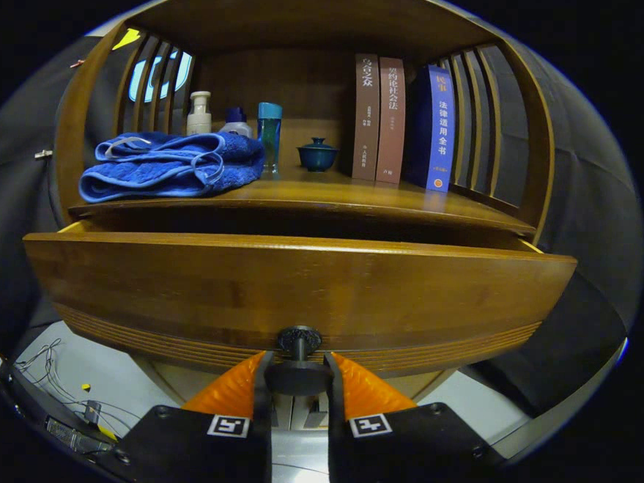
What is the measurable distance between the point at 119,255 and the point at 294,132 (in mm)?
444

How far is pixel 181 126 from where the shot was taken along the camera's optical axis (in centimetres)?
38.4

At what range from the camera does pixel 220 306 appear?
4.83 inches

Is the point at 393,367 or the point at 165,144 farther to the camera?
the point at 165,144

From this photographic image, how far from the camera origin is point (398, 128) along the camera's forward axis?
1.041 ft

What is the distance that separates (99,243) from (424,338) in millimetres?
230

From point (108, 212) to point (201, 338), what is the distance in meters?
0.161

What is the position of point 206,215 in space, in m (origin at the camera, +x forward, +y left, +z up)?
(0.167, 0.088, 0.025)

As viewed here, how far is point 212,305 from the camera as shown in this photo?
122 millimetres

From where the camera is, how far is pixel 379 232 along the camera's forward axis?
184 mm

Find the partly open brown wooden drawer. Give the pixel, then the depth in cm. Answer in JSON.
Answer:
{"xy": [295, 293], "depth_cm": 12.2}

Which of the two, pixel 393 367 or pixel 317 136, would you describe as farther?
pixel 317 136

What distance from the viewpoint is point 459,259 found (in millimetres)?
122

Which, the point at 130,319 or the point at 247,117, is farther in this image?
the point at 247,117

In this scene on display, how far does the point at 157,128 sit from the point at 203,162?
27.6 centimetres

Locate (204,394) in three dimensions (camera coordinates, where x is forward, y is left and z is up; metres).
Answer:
(0.075, 0.051, -0.077)

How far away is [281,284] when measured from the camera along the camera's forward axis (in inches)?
4.70

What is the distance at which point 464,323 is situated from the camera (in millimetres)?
148
